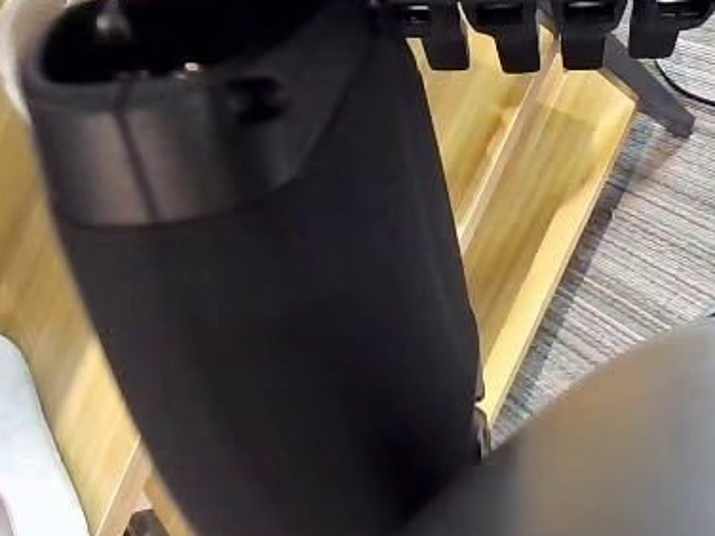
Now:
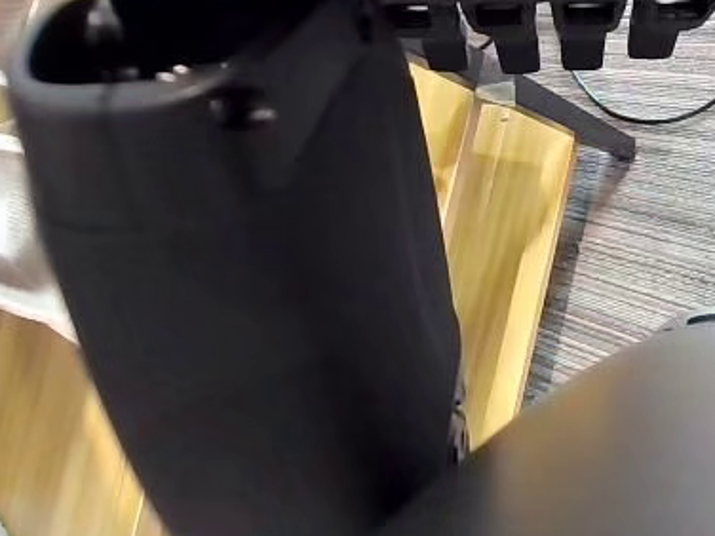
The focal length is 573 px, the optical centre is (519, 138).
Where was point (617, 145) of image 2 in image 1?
[675, 120]
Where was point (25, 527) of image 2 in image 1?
[48, 367]
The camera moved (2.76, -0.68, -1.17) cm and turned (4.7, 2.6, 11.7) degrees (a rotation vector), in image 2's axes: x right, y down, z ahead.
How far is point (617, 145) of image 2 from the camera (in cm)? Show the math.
Match in image 1: (675, 120)
Lens distortion: small
Corrected for the turn = (675, 120) rotated by (-4.7, -2.6, -11.7) degrees = (645, 138)
Shift in x = 645 − 617 = 28 px
Pixels from centre = 645 − 519 = 126 px
Depth = (focal length × move right − pixels from centre × move ahead) / shift = (573 × 2.76 − 126 × (-1.17)) / 28 = (1581.48 − (-147.42)) / 28 = 1728.9 / 28 = 61.7 cm
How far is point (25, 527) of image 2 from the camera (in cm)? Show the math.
Match in image 1: (48, 367)
Lens distortion: too large to triangulate
Depth by eye ≈ 32.4 cm
